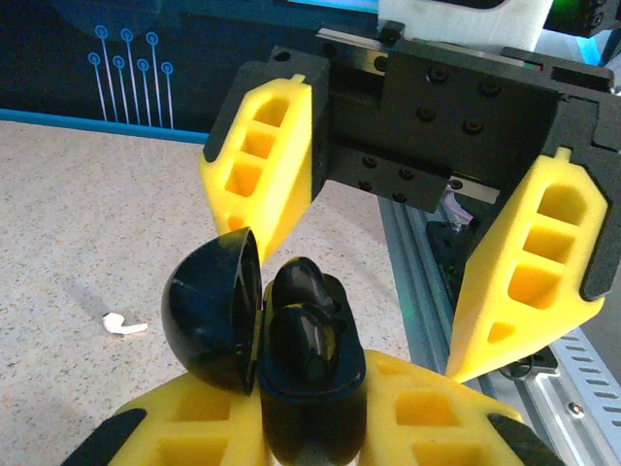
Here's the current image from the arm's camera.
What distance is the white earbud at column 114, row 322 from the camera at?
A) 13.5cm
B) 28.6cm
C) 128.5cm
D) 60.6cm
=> B
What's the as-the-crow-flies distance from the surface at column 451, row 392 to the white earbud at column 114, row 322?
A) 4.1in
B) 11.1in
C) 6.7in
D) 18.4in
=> B
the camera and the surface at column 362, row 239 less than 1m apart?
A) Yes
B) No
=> A
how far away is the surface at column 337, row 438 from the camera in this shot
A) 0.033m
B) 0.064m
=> B
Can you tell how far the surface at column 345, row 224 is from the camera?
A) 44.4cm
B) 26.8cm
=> A
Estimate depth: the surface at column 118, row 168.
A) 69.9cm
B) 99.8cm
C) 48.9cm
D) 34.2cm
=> C
